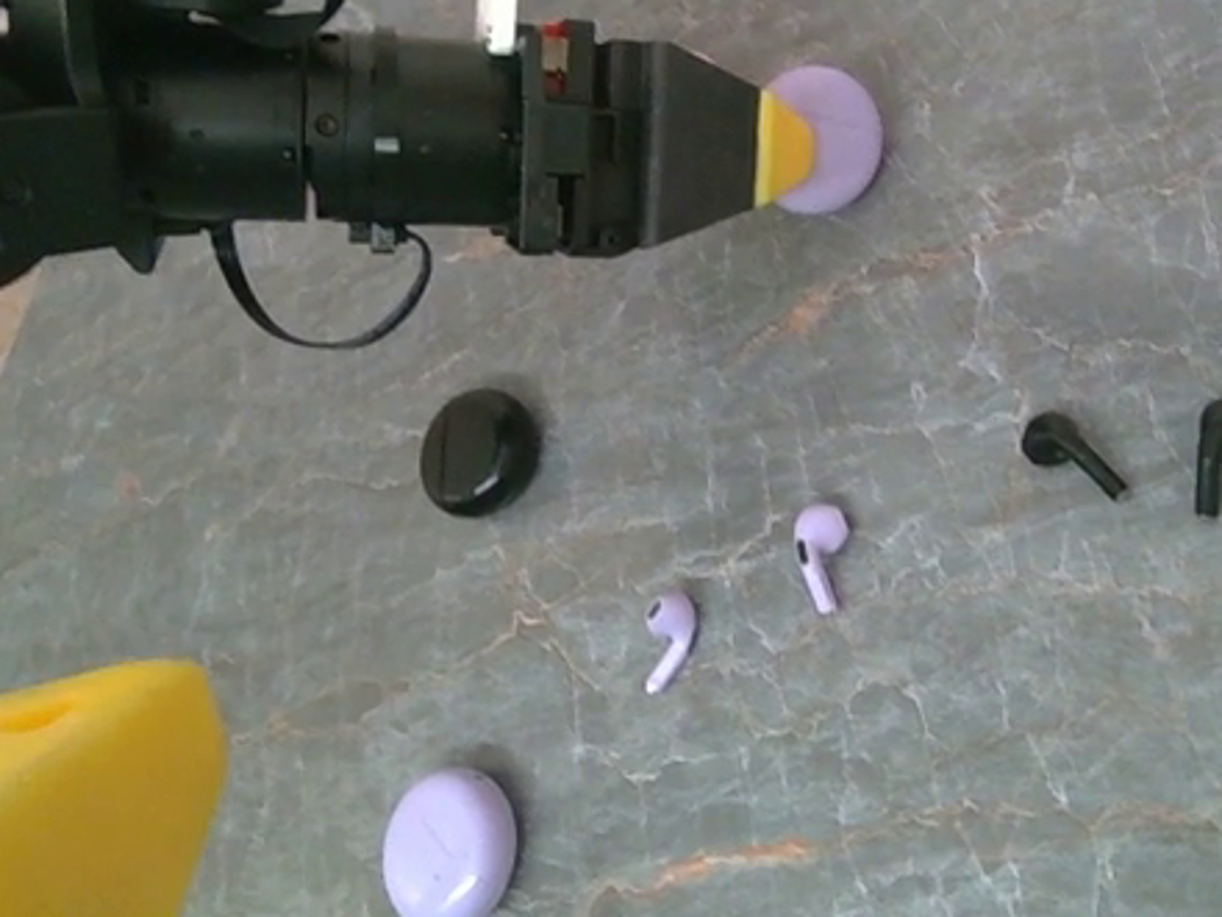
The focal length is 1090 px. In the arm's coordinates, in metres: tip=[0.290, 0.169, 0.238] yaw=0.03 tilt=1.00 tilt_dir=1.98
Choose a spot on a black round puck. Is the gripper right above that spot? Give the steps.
Black round puck: at (479, 451)
Where the gripper would land: (1208, 780)
Gap right in the image ≈ -0.231 m
Gap up in the image ≈ 0.116 m
Image right, in the arm's axes = (cos(yaw), sin(yaw)) = (cos(0.03), sin(0.03)) = (1.000, 0.030)
Image up, in the arm's axes = (-sin(yaw), cos(yaw)) = (-0.030, 1.000)
Move = gap right × image right + gap up × image up = -0.231 × (1.000, 0.030) + 0.116 × (-0.030, 1.000) = (-0.234, 0.109) m
Goal = tip + move = (0.290, 0.169) + (-0.234, 0.109) = (0.056, 0.278) m
Length of the move = √((-0.234)² + 0.109²) = 0.258 m
Lined up (within 0.02 m)? 0.258 ≥ 0.02, so no
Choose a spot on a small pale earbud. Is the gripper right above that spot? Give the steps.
Small pale earbud: at (817, 532)
Where the gripper would land: (1208, 780)
Gap right in the image ≈ -0.099 m
Gap up in the image ≈ 0.072 m
Image right, in the arm's axes = (cos(yaw), sin(yaw)) = (cos(0.03), sin(0.03)) = (1.000, 0.030)
Image up, in the arm's axes = (-sin(yaw), cos(yaw)) = (-0.030, 1.000)
Move = gap right × image right + gap up × image up = -0.099 × (1.000, 0.030) + 0.072 × (-0.030, 1.000) = (-0.101, 0.069) m
Goal = tip + move = (0.290, 0.169) + (-0.101, 0.069) = (0.189, 0.238) m
Length of the move = √((-0.101)² + 0.069²) = 0.122 m
Lined up (within 0.02 m)? 0.122 ≥ 0.02, so no
